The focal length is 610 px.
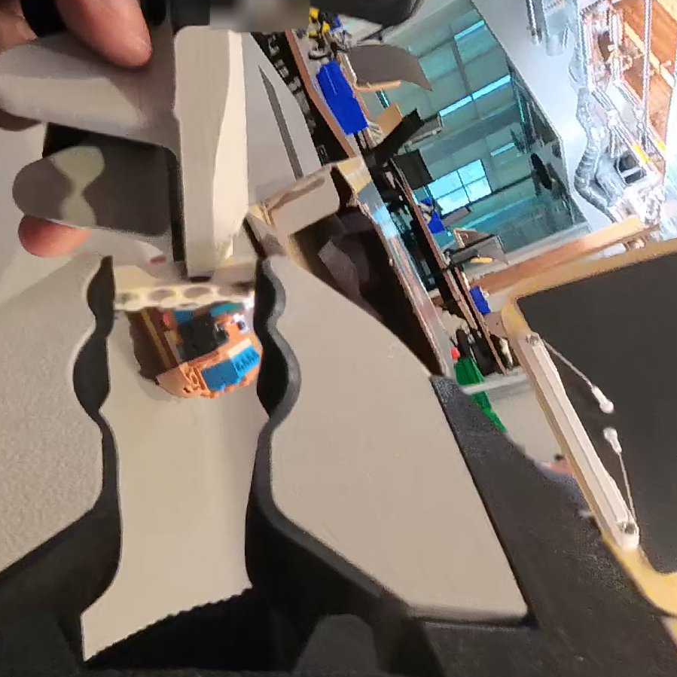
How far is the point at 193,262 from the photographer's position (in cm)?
12.7

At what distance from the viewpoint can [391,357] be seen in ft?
0.34

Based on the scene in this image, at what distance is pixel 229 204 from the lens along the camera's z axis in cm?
13.1

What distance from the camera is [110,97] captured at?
0.12 meters

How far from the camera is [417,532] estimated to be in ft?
0.25

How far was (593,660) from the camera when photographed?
6.9 centimetres

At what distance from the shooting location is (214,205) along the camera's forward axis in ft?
0.41
